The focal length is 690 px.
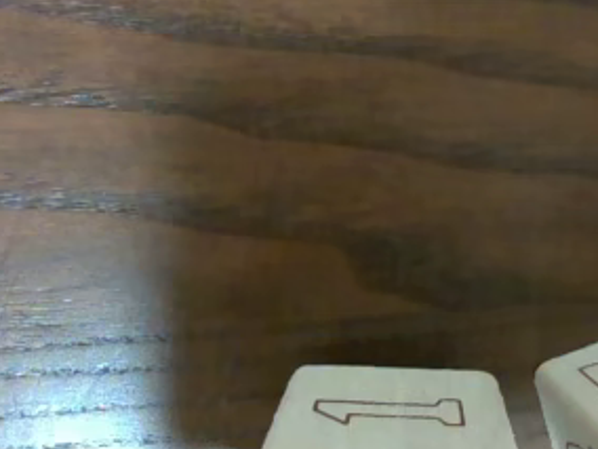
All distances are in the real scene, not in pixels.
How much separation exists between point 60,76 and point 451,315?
2.64 inches

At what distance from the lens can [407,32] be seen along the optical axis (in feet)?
0.332

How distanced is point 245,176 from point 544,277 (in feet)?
0.161

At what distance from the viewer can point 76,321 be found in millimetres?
106

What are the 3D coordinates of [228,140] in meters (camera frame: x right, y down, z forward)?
(-0.010, -0.012, 0.103)

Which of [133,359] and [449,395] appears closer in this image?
[449,395]

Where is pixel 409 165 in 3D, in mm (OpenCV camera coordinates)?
(17, -9, 103)

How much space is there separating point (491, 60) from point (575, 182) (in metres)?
0.023

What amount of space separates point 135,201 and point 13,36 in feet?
0.090

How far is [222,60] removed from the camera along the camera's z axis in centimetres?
10.2

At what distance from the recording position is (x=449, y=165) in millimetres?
103

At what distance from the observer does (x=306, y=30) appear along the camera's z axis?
101 millimetres

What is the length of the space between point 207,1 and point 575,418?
77mm

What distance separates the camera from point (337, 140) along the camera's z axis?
0.337ft

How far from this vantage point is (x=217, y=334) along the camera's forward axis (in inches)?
4.17

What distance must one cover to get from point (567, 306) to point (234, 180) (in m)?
0.056

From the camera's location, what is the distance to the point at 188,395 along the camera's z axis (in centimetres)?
10.7

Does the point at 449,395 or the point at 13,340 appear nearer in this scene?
the point at 449,395

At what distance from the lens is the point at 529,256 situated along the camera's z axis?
0.105 metres

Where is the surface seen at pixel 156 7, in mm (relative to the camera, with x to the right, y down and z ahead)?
(-19, -30, 101)
